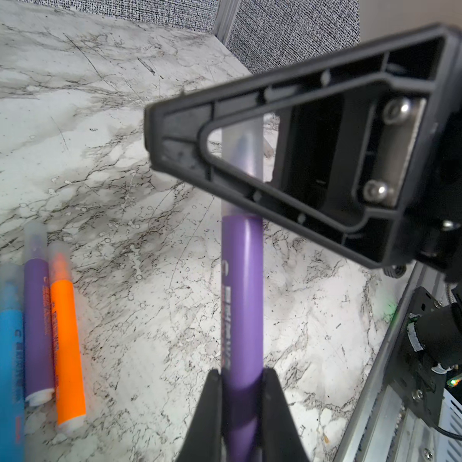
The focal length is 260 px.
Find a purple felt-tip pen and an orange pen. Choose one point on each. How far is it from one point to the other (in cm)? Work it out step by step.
Purple felt-tip pen: at (39, 339), depth ≈ 17.9 cm
Orange pen: at (67, 353), depth ≈ 18.1 cm
Offset in the image plane ≈ 2.1 cm
Depth offset = 18.1 - 17.9 = 0.2 cm
Distance = √(offset in the image plane² + depth offset²) = √(2.1² + 0.2²) = 2.1 cm
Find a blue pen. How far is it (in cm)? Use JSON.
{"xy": [8, 400], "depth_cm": 15.6}
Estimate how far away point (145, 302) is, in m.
0.233
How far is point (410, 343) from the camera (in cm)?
34.3
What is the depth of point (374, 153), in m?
0.083
